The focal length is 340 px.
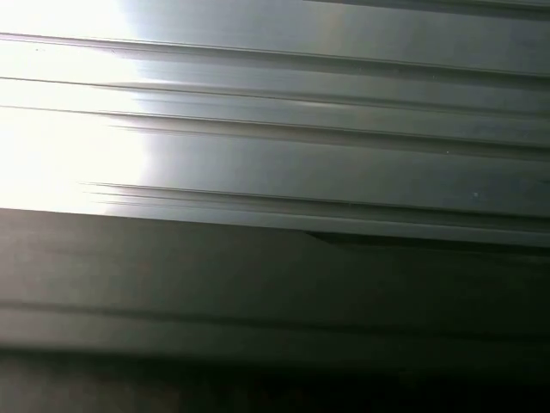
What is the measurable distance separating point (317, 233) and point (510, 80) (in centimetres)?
14.3

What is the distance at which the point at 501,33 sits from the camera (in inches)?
7.35

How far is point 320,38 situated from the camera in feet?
0.618

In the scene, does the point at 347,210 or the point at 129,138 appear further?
the point at 347,210

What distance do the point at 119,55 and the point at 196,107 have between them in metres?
0.051

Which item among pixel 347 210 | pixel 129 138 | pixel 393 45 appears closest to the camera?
pixel 393 45

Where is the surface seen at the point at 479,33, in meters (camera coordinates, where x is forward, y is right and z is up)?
(0.187, 0.114, 0.099)

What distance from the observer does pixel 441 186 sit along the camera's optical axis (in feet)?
0.766

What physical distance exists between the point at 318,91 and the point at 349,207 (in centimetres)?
8.4

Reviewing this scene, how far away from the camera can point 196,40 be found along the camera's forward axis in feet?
0.623

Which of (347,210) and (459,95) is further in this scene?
(347,210)

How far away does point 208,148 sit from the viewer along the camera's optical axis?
0.226 metres

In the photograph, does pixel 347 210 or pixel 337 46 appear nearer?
pixel 337 46

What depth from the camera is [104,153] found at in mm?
227

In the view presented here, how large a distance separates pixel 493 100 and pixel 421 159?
0.172ft

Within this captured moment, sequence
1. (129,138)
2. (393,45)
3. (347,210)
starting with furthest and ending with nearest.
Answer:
1. (347,210)
2. (129,138)
3. (393,45)

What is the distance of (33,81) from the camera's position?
0.203 meters

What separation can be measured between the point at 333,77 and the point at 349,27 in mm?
28

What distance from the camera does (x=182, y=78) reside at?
0.199 meters

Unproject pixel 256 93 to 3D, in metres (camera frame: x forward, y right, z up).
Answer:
(0.203, -0.011, 0.070)

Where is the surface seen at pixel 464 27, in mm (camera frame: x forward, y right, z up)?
(187, 105, 102)

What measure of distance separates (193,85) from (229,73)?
2.3 centimetres

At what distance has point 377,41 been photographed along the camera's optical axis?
18.8 centimetres
